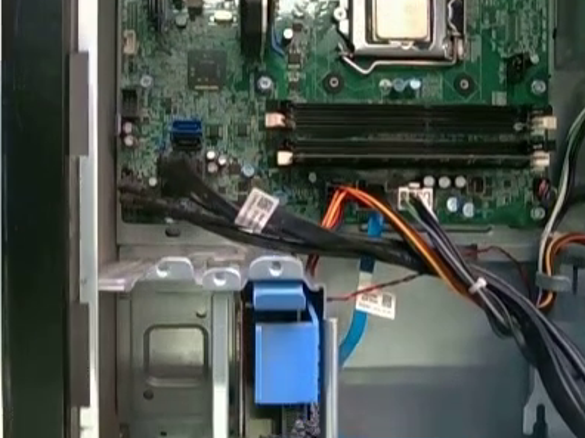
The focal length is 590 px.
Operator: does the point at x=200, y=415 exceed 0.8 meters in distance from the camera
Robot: No.
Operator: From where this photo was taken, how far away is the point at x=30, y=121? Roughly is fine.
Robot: 0.16 meters or so.
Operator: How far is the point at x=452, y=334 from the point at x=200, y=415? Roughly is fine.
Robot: Just about 0.16 meters.
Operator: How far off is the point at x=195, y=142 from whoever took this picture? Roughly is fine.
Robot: Around 0.32 meters.
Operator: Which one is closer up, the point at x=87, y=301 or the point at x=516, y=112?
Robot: It looks like the point at x=87, y=301 is nearer.
